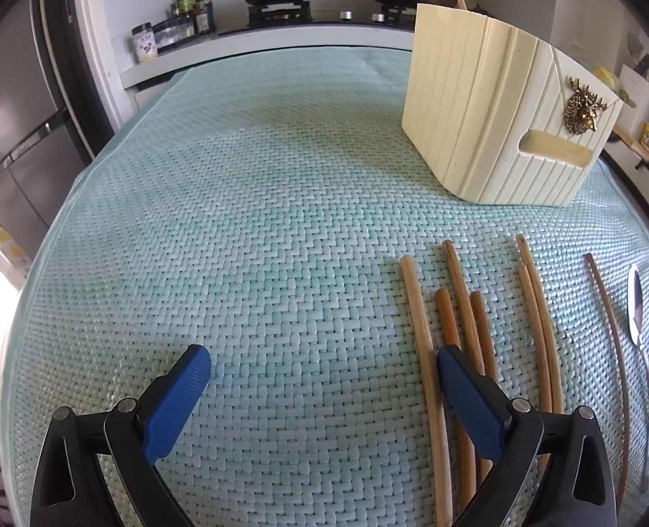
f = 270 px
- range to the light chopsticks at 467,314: 11.8 centimetres.
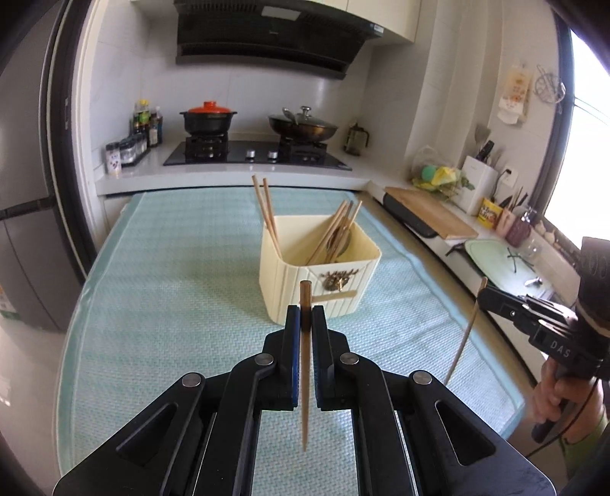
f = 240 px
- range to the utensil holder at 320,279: 31.1 centimetres.
